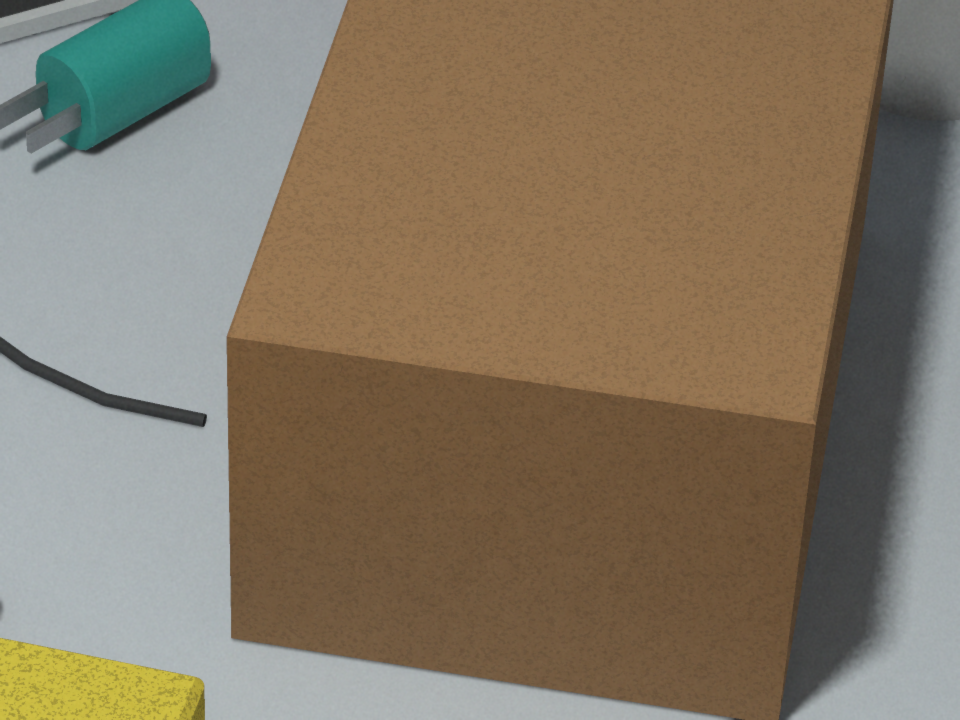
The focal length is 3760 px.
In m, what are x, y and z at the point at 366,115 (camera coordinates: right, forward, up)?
(-0.025, 0.832, 0.054)

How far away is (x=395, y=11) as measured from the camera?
862 mm

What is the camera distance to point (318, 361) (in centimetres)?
77.7

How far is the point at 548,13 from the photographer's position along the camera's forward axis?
86.3 centimetres

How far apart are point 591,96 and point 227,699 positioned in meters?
0.156

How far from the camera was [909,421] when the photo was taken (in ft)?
2.949

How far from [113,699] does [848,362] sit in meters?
0.221

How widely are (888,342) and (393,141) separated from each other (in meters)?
0.158

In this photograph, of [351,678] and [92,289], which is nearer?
[351,678]

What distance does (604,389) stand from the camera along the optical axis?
0.768m

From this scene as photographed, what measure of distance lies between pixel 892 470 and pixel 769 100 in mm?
100

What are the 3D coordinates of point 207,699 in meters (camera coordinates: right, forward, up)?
(-0.060, 0.824, -0.074)

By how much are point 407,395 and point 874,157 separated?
0.235 m

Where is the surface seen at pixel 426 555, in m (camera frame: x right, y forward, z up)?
(-0.011, 0.808, -0.042)

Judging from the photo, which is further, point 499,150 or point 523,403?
point 499,150

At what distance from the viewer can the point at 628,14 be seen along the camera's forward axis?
0.864 meters

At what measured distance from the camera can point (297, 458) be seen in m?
0.796

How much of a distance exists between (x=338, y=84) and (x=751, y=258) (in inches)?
4.17

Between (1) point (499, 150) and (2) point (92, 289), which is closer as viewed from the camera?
(1) point (499, 150)

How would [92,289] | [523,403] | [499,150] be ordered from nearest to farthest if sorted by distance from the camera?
[523,403] → [499,150] → [92,289]

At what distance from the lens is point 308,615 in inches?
32.58

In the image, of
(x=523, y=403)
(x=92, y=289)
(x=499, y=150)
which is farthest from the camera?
(x=92, y=289)

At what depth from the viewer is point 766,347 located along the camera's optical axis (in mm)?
779
